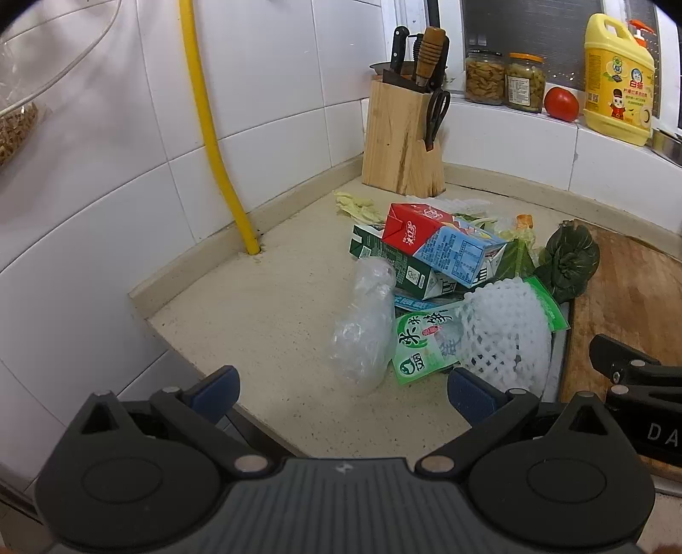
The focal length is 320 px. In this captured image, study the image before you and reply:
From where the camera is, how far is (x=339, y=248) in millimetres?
437

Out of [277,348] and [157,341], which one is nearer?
[277,348]

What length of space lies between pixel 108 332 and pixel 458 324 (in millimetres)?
410

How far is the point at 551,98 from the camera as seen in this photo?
1.289 feet

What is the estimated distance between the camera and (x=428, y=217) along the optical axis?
282 millimetres

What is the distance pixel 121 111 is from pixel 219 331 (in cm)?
28.8

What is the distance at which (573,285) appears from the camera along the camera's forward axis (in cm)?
27.8

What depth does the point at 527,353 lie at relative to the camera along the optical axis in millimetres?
203

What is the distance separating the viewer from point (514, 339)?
0.207 m

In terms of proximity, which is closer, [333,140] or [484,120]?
[484,120]

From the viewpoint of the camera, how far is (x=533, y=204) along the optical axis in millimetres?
498

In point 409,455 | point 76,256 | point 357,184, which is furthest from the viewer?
point 357,184

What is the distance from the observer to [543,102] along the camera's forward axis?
42.9 cm

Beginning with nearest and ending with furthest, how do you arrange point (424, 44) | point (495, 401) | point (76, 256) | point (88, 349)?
point (495, 401), point (76, 256), point (88, 349), point (424, 44)

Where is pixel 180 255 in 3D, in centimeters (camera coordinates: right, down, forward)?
(-22.4, -5.4, 39.5)

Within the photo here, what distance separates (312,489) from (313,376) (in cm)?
23.0

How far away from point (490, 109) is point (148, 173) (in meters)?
0.558

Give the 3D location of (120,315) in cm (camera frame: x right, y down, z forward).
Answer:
(-28.9, 2.6, 33.9)

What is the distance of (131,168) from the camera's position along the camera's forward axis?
11.56 inches

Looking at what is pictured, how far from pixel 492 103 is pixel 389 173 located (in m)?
0.253

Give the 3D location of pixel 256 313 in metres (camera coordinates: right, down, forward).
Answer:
(-0.098, 0.020, 0.351)

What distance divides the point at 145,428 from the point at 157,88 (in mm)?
387

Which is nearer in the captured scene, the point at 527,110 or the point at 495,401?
the point at 495,401
